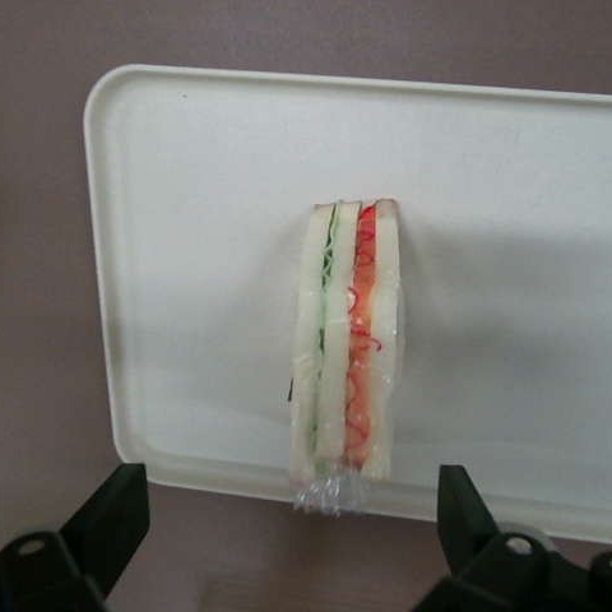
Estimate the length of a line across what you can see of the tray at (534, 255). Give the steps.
Actual size ~ 27.0 cm
Edge pixels: (393, 515), (421, 84)
Size in the image = sqrt((421 - 393)**2 + (515 - 84)**2) = 432 px
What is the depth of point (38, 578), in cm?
9.4
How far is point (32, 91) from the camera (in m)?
0.28
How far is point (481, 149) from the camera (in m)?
0.26
